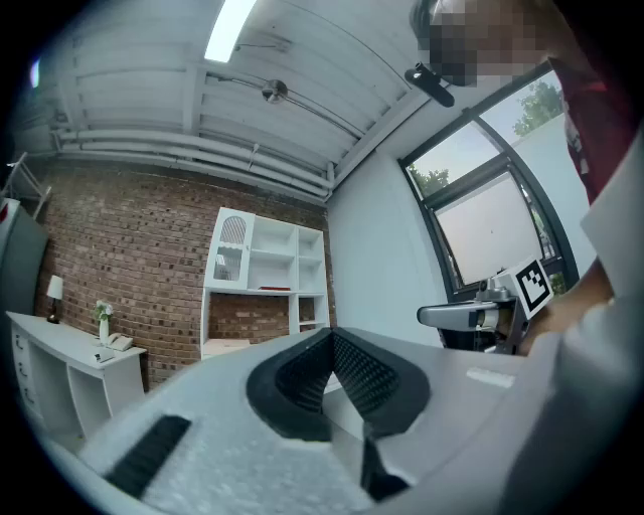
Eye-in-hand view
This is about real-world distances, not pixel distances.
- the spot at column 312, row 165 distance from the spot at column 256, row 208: 0.98 m.
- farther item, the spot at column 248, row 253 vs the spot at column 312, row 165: The spot at column 312, row 165.
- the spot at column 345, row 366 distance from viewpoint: 0.09 m.
